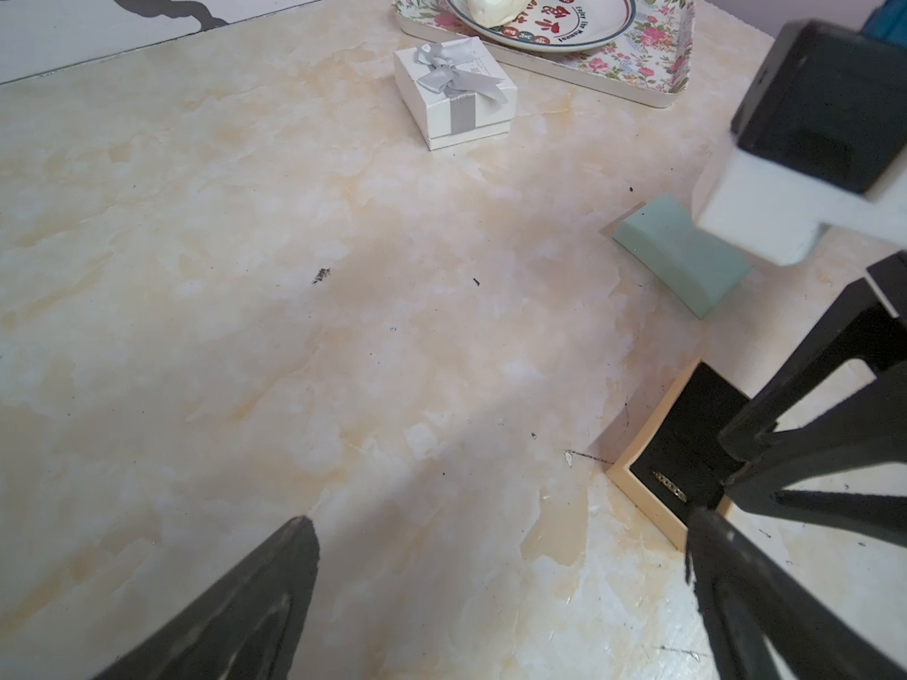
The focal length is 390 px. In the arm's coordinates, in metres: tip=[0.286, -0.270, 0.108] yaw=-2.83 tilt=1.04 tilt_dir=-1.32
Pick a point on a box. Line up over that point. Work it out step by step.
Box: pixel (465, 116)
Going straight down, the gripper lands at: (479, 557)
Gap right in the picture ≈ -0.018 m
Gap up in the picture ≈ 0.271 m
Picture right, in the arm's axes = (cos(yaw), sin(yaw)) = (cos(-2.83), sin(-2.83)) = (-0.952, -0.307)
Picture up, in the arm's axes = (-sin(yaw), cos(yaw)) = (0.307, -0.952)
Move = gap right × picture right + gap up × picture up = -0.018 × (-0.952, -0.307) + 0.271 × (0.307, -0.952) = (0.100, -0.252) m
New position = tip + move = (0.286, -0.270) + (0.100, -0.252) = (0.386, -0.522) m
Distance to move = √(0.100² + (-0.252)²) = 0.271 m
Lined up before the move (within 0.02 m)? 0.271 ≥ 0.02, so no
